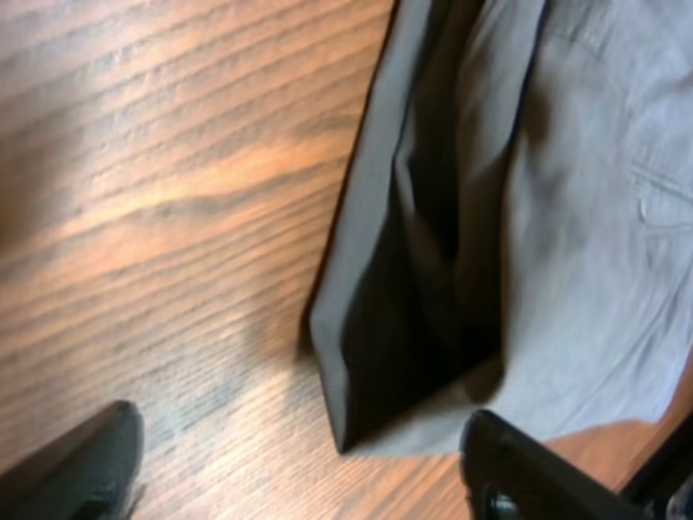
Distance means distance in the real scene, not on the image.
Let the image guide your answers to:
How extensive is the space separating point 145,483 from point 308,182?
118mm

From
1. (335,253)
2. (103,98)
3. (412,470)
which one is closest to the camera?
(103,98)

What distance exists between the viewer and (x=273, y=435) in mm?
182

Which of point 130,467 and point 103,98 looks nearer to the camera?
point 130,467

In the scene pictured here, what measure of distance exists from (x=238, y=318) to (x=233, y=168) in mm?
52

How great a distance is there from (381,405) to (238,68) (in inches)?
5.64

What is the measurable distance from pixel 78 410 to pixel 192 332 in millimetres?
41

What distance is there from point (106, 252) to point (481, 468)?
0.111m

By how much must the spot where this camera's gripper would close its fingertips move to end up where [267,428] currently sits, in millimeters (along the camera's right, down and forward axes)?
(-21, 31, 85)

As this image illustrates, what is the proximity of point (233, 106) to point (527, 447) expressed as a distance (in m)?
0.120

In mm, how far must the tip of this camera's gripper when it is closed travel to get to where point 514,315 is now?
77

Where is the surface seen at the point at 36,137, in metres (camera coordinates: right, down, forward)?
(-0.080, -0.032, 0.114)

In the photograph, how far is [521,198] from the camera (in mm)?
148

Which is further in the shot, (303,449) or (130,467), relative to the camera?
(303,449)

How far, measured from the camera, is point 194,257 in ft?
0.481

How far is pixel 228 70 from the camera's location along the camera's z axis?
0.139m

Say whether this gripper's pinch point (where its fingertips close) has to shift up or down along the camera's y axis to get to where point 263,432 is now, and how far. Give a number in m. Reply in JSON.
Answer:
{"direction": "down", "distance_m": 0.033}

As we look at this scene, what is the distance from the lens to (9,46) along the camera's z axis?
4.21 inches

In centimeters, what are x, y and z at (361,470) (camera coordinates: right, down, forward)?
(0.7, 9.7, 21.7)

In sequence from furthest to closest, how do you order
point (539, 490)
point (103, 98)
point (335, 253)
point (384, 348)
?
1. point (384, 348)
2. point (335, 253)
3. point (103, 98)
4. point (539, 490)

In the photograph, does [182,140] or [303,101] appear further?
[303,101]

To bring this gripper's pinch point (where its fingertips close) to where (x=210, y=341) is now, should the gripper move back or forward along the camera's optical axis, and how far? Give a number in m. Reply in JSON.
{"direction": "forward", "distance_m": 0.062}

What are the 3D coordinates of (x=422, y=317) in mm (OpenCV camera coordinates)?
(32, 24, 205)

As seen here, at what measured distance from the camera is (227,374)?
0.164m

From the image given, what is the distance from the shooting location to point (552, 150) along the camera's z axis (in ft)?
0.490

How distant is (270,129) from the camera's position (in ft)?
0.498

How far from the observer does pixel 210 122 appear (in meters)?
0.140
